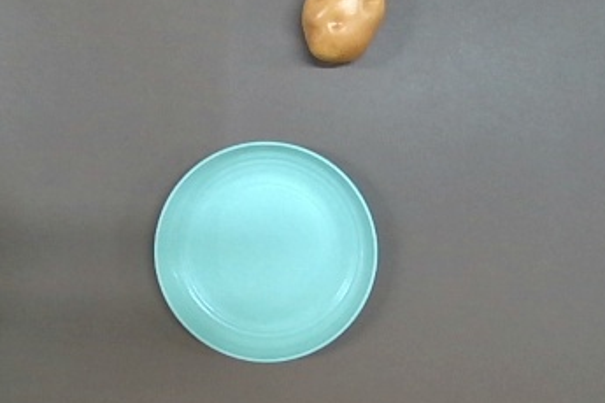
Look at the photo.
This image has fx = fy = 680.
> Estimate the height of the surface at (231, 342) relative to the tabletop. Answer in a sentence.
Its height is 1.8cm.
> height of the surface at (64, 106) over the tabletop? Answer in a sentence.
It's 0.0cm up.
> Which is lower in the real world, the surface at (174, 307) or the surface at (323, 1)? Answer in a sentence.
The surface at (174, 307) is lower.
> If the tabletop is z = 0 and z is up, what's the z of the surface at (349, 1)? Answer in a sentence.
It's 5.4cm up.
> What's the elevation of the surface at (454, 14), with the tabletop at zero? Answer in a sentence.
Its height is 0.0cm.
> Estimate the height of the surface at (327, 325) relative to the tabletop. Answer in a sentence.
It's 1.9cm up.
